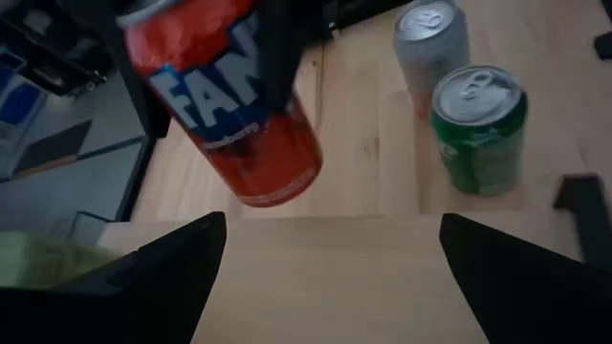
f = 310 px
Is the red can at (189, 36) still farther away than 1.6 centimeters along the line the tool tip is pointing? yes
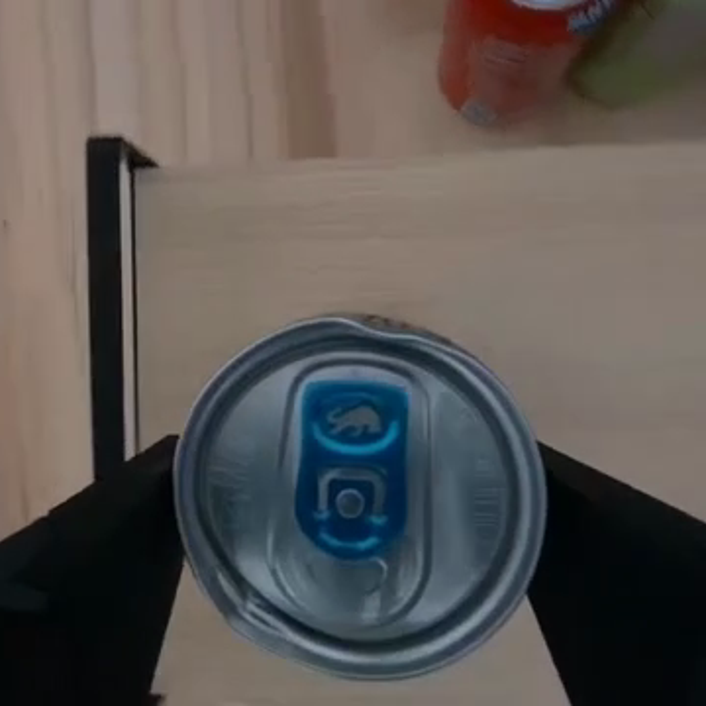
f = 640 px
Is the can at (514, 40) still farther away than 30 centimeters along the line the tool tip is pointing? no
